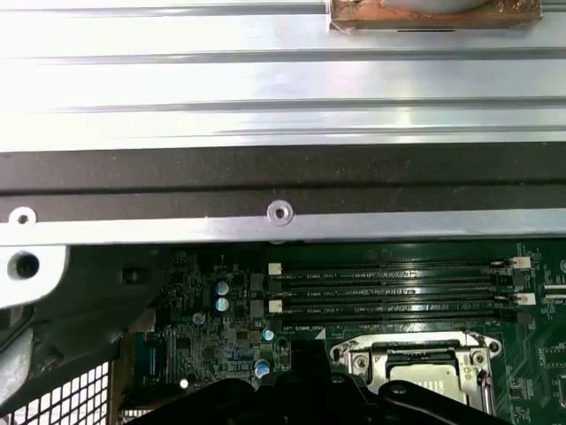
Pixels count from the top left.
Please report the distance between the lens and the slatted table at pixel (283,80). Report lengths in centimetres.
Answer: 25.7 centimetres
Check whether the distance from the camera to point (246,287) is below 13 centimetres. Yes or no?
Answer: No
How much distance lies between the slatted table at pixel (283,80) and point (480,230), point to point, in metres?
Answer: 0.218 metres
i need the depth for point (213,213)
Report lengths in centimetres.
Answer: 6.7 centimetres
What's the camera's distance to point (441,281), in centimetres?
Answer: 21.2 centimetres
